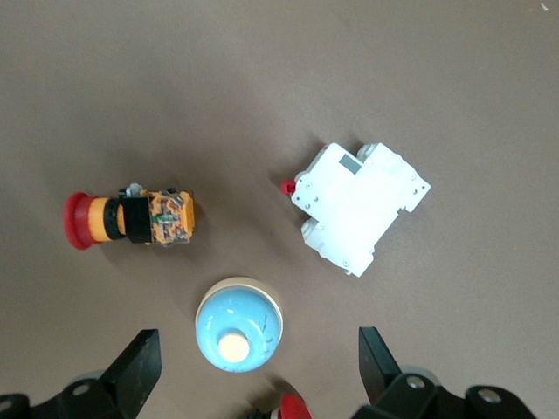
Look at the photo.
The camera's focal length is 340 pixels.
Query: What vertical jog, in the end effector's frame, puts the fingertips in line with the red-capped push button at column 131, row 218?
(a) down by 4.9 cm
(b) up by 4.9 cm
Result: (b)
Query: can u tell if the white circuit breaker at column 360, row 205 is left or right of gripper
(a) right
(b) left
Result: (a)
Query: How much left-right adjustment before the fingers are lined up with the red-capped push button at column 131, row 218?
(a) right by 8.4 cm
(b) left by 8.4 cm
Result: (b)
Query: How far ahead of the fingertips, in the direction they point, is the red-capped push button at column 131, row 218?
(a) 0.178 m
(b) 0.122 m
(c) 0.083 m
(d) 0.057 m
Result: (d)
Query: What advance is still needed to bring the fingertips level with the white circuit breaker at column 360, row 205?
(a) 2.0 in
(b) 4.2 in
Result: (a)
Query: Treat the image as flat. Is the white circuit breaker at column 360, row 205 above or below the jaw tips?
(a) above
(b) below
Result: (a)
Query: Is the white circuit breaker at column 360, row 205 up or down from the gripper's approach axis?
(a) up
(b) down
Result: (a)
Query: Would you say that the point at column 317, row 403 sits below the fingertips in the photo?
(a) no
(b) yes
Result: (b)
